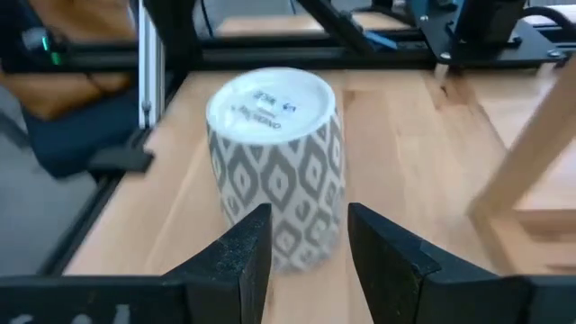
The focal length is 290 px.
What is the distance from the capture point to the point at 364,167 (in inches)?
9.66

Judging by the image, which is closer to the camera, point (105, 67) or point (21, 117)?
point (105, 67)

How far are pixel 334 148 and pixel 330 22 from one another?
231mm

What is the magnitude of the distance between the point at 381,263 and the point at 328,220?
0.087m

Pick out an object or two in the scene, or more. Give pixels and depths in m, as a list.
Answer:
- grey-and-white patterned mug [274,194]: 0.139 m

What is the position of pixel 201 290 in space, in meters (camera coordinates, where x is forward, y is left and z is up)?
(0.041, 0.012, -0.018)

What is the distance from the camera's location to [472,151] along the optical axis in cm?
24.8

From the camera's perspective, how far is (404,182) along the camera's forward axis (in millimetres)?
231

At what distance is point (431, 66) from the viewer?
341 millimetres

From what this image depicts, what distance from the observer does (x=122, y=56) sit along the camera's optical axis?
400mm

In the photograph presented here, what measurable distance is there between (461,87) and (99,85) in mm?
909

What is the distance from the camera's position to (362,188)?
0.756ft

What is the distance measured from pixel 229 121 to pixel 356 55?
25.7cm

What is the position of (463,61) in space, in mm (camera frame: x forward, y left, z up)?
(310, -190, 110)

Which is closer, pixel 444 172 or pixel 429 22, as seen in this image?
pixel 444 172

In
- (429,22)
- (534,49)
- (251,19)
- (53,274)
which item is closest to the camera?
(53,274)

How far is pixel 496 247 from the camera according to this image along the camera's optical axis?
7.10 inches

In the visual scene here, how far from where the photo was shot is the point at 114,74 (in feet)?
1.310
